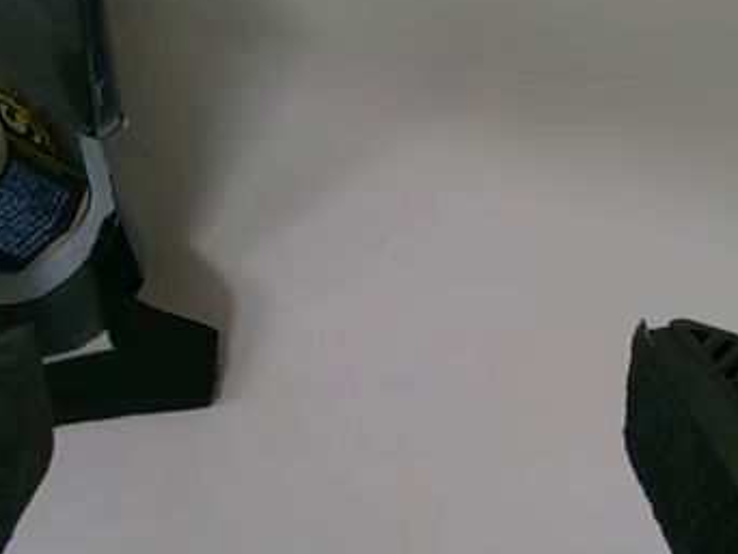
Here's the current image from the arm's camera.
more remote of pixel (x=531, y=503) and pixel (x=264, y=337) = Pixel (x=264, y=337).
more remote of pixel (x=490, y=259) and pixel (x=253, y=182) = Pixel (x=253, y=182).
more remote of pixel (x=672, y=20) and pixel (x=260, y=61) = Pixel (x=260, y=61).
viewer distance to pixel (x=359, y=382) = 27.6 cm.
Distance (pixel (x=359, y=382), pixel (x=672, y=20)) = 14.9 cm.
3D distance between pixel (x=264, y=337) and pixel (x=260, y=61) = 10.3 cm.
pixel (x=531, y=503)–pixel (x=490, y=259) distance = 7.5 cm.
